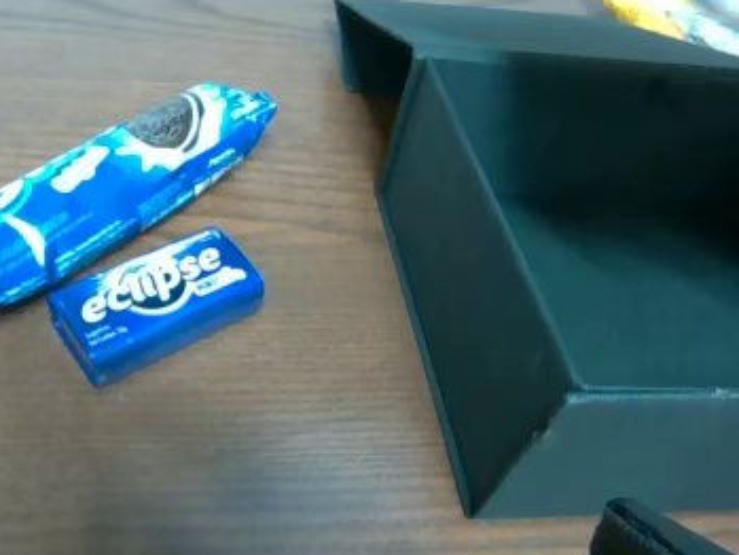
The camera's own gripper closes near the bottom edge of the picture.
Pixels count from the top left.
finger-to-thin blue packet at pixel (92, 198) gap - 8.3 in
